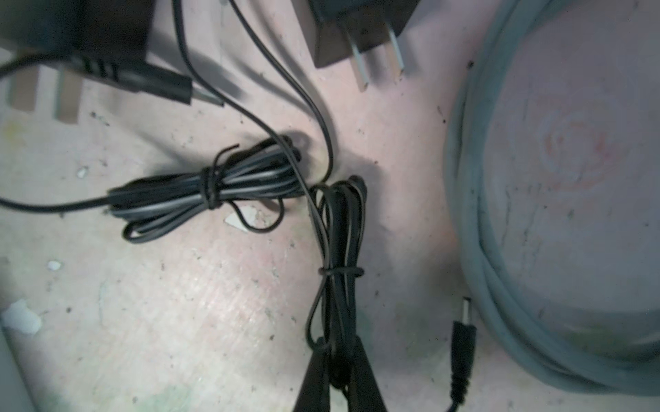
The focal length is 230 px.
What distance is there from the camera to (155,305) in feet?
0.309

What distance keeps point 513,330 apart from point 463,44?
10.8cm

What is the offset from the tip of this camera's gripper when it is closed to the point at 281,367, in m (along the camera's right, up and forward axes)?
(-0.022, -0.011, 0.006)

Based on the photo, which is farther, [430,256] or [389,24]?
[430,256]

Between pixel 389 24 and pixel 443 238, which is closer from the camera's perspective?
pixel 389 24

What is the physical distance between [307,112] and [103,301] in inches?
4.22

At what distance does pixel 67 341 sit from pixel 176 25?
123mm

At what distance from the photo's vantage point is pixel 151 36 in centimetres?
8.4

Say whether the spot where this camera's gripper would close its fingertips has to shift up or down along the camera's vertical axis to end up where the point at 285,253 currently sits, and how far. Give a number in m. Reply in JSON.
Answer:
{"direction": "up", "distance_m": 0.036}

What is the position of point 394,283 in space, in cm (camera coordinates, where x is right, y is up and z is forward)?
(2.6, -2.8, 10.0)

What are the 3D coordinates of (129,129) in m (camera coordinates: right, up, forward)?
(-0.077, 0.030, 0.086)

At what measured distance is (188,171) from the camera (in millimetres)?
89

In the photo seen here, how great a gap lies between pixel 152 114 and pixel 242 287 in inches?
2.79

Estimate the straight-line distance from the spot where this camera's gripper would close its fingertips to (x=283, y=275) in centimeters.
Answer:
3.4

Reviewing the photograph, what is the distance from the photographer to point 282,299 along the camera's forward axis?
98 millimetres

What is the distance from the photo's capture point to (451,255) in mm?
101

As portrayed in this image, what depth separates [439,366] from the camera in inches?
4.18

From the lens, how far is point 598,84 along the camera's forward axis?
98mm

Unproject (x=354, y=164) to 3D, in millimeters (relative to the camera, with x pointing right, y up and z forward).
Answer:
(8, 19, 94)

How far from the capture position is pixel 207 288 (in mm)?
95

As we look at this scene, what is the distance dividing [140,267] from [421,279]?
115mm

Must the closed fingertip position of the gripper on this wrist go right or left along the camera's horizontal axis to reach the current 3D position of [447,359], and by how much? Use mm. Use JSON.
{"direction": "right", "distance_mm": 52}

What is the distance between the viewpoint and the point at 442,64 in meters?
0.092

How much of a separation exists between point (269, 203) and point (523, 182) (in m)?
0.108
